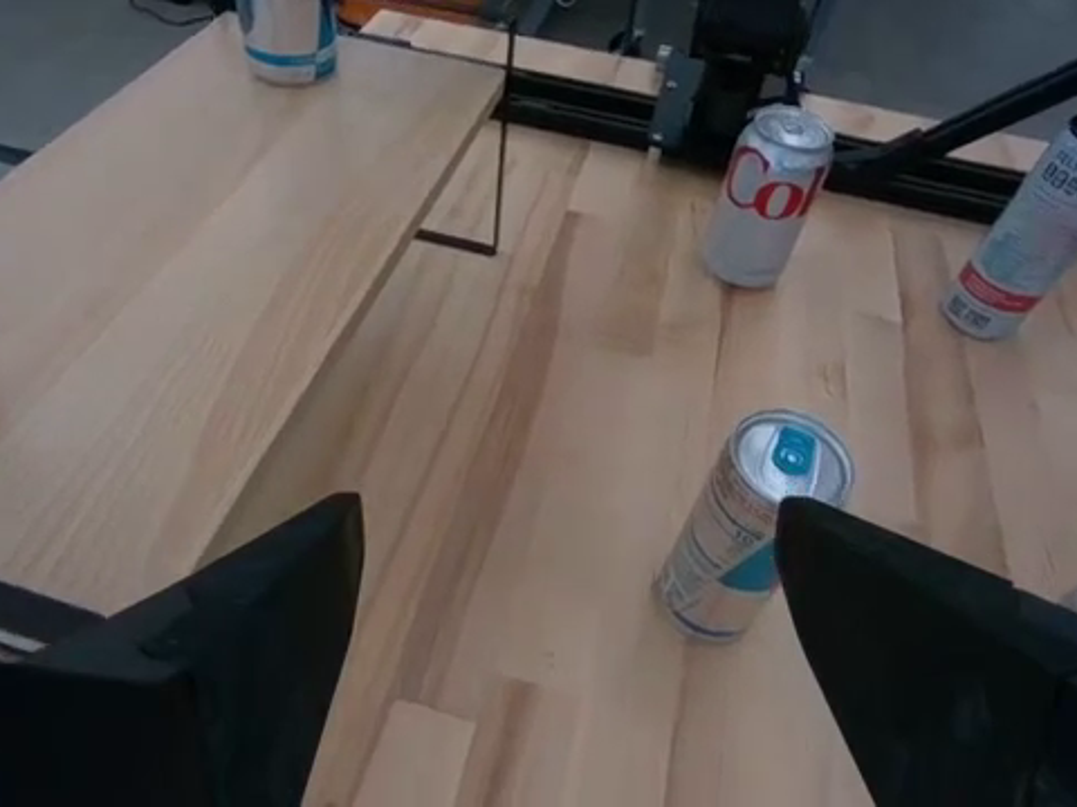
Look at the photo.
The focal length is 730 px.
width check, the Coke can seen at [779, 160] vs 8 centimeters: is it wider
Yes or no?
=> No.
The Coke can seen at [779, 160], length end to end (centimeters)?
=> It measures roughly 12.9 centimeters.
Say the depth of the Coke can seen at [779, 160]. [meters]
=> About 0.483 meters from the camera.
